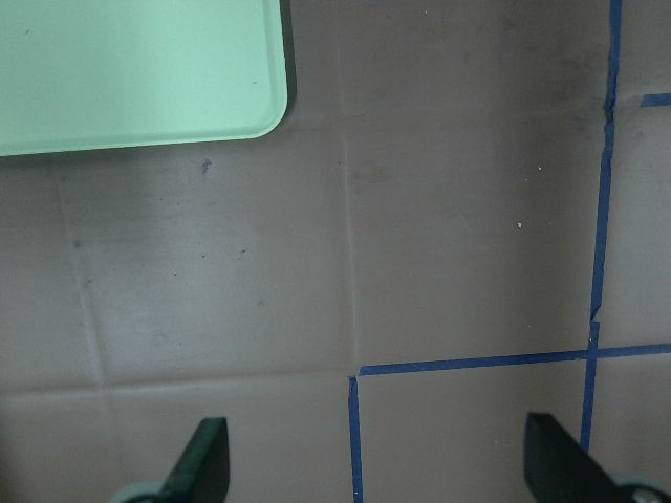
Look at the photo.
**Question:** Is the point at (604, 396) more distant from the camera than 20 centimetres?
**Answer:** Yep.

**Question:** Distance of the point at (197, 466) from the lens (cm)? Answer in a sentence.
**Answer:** The point at (197, 466) sits 11.8 centimetres from the camera.

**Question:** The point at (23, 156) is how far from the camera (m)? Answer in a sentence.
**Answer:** From where the picture was taken, the point at (23, 156) is about 0.410 metres away.

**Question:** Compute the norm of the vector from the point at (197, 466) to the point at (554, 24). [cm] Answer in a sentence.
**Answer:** The real-world distance between the point at (197, 466) and the point at (554, 24) is approximately 42.4 centimetres.

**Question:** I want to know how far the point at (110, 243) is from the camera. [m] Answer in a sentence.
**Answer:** The point at (110, 243) has a depth from the camera of 0.431 metres.

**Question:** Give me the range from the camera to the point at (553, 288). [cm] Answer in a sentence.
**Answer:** The range from the camera to the point at (553, 288) is 45.5 centimetres.

